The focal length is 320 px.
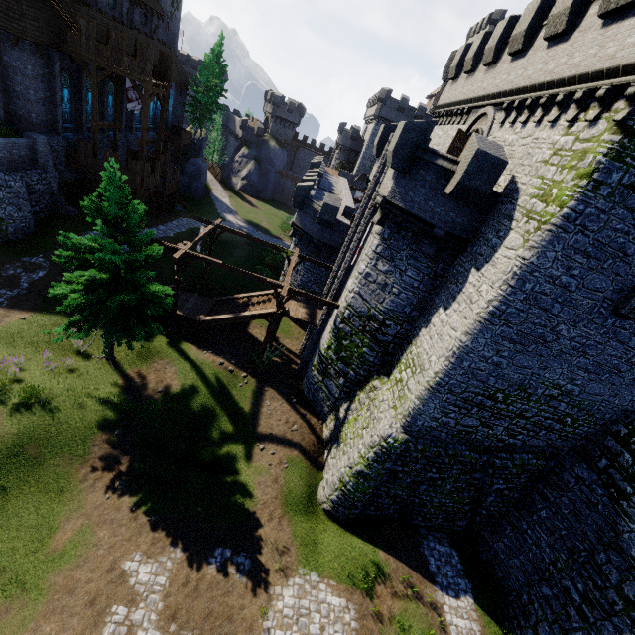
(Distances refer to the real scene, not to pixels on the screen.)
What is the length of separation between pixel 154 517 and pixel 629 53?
884 inches

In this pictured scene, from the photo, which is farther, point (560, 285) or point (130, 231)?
point (130, 231)

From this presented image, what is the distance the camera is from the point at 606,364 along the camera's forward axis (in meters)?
12.2

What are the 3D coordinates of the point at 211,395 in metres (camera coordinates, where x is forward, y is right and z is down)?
(18.86, -6.28, 4.63)

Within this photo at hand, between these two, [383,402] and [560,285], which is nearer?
[560,285]

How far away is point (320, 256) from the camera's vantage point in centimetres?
2750

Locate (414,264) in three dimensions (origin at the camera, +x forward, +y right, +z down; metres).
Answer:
(15.16, 4.62, -2.54)

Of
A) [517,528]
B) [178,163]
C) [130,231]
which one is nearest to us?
[130,231]

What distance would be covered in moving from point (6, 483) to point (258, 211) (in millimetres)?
49574

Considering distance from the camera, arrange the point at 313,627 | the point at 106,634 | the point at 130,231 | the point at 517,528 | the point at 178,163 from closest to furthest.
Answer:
the point at 106,634, the point at 313,627, the point at 130,231, the point at 517,528, the point at 178,163

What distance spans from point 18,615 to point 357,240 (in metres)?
20.2

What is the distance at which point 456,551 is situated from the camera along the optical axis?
1599 centimetres

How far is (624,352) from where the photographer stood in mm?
11867

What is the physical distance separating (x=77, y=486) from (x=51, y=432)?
2.85 meters

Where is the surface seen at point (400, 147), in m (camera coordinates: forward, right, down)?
(13.69, 3.57, -7.34)

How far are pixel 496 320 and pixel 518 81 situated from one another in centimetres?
1079

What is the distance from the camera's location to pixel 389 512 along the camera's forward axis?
16062 millimetres

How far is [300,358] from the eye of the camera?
84.7 ft

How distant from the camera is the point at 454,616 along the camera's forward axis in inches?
534

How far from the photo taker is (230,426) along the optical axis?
18172 millimetres

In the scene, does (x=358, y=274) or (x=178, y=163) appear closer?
(x=358, y=274)

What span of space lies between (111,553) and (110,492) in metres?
2.45

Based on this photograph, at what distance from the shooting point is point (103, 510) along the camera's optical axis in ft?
43.4
